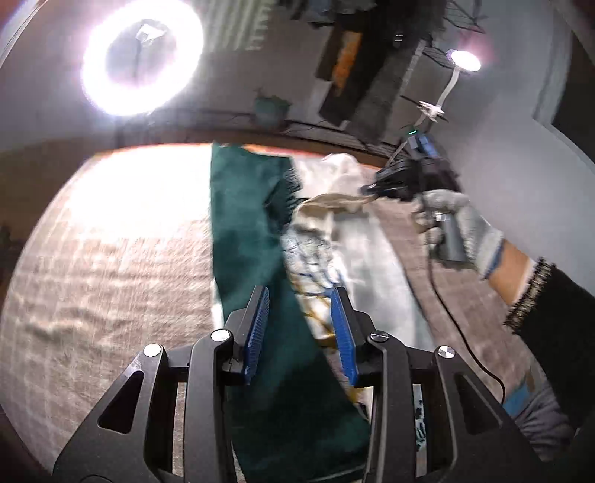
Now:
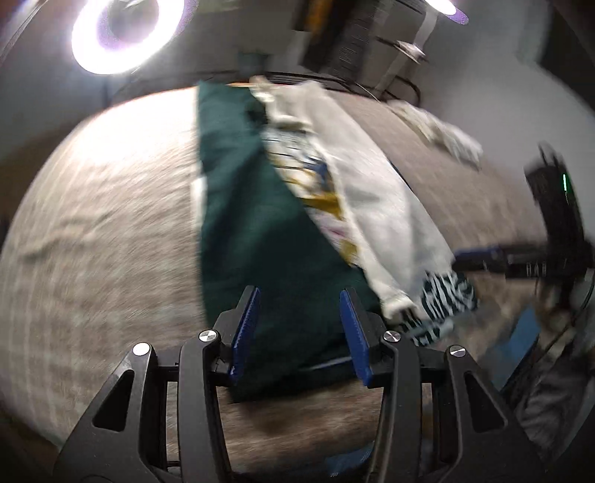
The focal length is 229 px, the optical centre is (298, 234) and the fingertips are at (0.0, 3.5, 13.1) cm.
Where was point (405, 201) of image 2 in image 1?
[410, 322]
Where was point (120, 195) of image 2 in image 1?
[134, 299]
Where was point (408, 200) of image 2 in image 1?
[414, 319]
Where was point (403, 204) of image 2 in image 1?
[408, 325]
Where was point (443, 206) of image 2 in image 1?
[448, 318]
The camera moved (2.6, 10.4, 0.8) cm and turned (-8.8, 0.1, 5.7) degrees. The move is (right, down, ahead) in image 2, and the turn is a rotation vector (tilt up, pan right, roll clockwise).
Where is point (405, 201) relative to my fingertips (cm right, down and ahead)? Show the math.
Match in image 1: (410, 322)
Lens distortion: too large to triangulate
Depth ≈ 24.5 cm
Right of the camera ≈ 12.5 cm
Down from the camera ≈ -3.8 cm
Offset = (right, down, depth) - fingertips = (12.5, -3.8, 24.5) - (0.0, 3.5, 13.1) = (12.5, -7.3, 11.4) cm
Between the fingers? no
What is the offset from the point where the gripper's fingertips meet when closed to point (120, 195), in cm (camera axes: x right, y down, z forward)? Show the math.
Match in image 1: (134, 299)
Lens distortion: too large to triangulate
Depth ≈ 20.0 cm
Right of the camera ≈ -20.5 cm
Down from the camera ≈ -4.5 cm
Offset = (right, down, depth) - fingertips = (-20.5, -4.5, 20.0) - (0.0, 3.5, 13.1) = (-20.5, -8.0, 6.9) cm
Between the fingers? no
